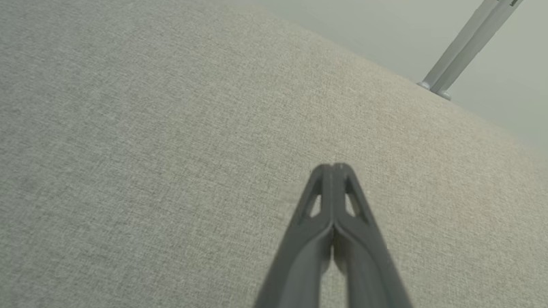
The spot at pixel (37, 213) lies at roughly 173 millimeters from the camera.
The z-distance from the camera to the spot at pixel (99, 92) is 231 millimeters.
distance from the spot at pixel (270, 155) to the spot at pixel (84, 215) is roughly 114 millimeters
